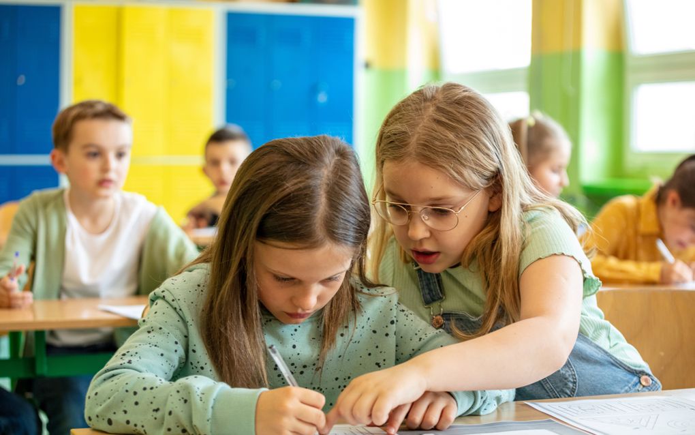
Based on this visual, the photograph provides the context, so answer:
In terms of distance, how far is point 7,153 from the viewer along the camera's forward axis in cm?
564

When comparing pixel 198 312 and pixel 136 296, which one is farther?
pixel 136 296

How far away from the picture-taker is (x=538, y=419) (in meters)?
1.15

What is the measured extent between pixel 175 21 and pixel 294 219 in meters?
5.00

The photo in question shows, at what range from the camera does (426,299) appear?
5.03ft

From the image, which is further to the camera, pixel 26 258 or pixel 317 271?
pixel 26 258

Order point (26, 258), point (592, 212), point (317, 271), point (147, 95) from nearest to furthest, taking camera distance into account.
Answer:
1. point (317, 271)
2. point (26, 258)
3. point (592, 212)
4. point (147, 95)

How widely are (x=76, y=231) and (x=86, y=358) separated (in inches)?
20.4

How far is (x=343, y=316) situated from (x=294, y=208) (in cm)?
24

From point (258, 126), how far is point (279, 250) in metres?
4.89

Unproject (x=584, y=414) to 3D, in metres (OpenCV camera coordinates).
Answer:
(0.34, 0.28, 1.18)

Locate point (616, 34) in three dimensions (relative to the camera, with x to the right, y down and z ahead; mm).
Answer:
(1545, -1052, 4754)

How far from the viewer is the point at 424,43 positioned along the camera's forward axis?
656 centimetres

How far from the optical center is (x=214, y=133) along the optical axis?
4473 millimetres

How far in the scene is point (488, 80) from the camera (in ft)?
19.6

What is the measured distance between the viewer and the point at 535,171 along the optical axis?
3.11 meters

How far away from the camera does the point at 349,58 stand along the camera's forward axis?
6.23 metres

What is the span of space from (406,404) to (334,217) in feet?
0.99

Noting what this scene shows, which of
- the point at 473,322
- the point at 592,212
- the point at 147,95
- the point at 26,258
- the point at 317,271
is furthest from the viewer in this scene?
the point at 147,95

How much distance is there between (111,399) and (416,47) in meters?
5.73

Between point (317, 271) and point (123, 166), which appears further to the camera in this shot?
point (123, 166)

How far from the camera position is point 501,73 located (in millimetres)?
5793

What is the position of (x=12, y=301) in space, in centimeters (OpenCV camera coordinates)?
(-91, 23, 225)
